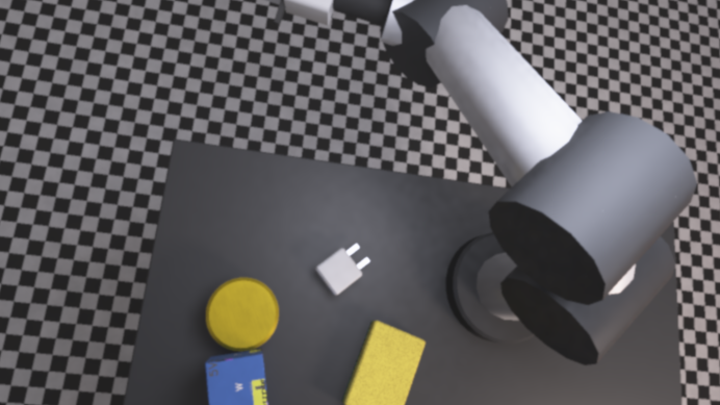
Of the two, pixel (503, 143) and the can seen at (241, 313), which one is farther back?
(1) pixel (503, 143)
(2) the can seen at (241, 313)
(2) the can seen at (241, 313)
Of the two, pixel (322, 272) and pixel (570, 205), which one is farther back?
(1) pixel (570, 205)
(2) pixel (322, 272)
(2) pixel (322, 272)
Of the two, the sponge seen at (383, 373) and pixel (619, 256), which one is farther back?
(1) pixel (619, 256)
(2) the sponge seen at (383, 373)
(2) the sponge seen at (383, 373)
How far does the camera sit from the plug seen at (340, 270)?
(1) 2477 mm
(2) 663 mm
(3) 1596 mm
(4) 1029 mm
(2) 663 mm
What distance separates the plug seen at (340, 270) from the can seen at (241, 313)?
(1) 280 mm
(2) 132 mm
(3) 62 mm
(2) 132 mm
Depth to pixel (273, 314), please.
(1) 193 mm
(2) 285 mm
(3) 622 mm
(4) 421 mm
(3) 622 mm
